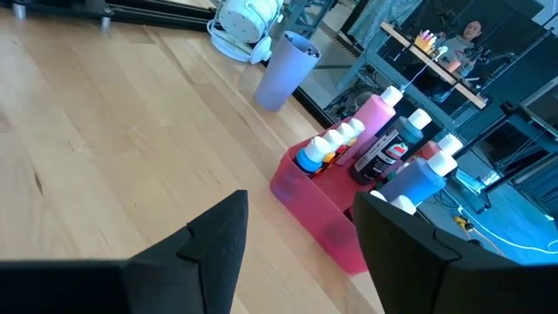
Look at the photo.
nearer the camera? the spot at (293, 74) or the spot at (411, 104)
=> spot at (293, 74)
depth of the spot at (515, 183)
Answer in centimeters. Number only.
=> 386.8
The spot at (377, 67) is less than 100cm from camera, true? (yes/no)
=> no
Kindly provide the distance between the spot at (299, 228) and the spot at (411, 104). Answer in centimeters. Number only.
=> 273.9
